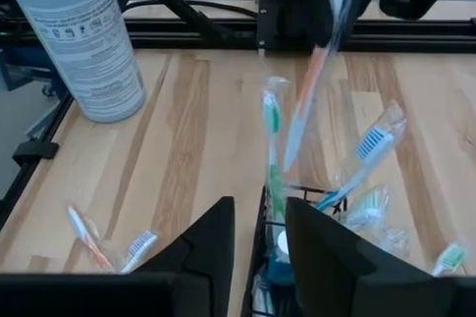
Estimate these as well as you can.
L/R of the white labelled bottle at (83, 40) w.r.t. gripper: left
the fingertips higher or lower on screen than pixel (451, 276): higher
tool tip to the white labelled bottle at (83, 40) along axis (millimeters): 310
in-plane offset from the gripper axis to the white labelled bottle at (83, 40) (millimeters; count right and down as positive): [-187, -51]
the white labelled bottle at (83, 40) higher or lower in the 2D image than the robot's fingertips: higher
